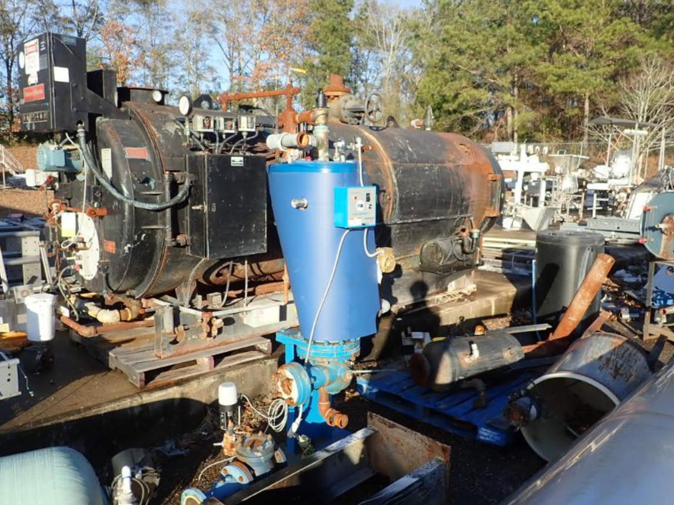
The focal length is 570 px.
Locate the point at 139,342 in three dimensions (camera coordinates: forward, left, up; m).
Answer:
(4.87, 1.71, -0.78)

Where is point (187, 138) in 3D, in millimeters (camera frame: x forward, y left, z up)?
(4463, 1181, 905)

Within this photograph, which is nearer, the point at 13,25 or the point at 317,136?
the point at 317,136

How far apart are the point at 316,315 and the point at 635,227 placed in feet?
19.6

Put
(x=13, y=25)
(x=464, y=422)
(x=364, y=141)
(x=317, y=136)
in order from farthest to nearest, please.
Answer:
1. (x=13, y=25)
2. (x=364, y=141)
3. (x=464, y=422)
4. (x=317, y=136)

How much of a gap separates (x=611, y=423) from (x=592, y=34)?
25425 millimetres

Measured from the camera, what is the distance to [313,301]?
3640 millimetres

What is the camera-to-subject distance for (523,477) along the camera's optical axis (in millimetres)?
3890

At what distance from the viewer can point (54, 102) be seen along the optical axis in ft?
13.6

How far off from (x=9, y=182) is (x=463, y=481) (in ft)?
80.4

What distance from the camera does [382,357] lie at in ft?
19.9

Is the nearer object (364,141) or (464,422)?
(464,422)

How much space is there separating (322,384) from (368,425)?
398mm

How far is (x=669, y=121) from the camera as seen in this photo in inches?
872

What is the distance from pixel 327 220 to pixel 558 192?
14.6 meters

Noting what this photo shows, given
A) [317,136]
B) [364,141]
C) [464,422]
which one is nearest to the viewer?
[317,136]

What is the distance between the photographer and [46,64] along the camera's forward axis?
4.14 m

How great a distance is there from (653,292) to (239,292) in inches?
221

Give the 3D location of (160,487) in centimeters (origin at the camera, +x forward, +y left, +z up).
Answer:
(366, 115, -153)

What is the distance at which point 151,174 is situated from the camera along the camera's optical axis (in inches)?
168

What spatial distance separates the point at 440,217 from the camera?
20.4 feet

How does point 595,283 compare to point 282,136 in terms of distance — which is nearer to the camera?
point 282,136

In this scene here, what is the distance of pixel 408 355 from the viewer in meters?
5.71
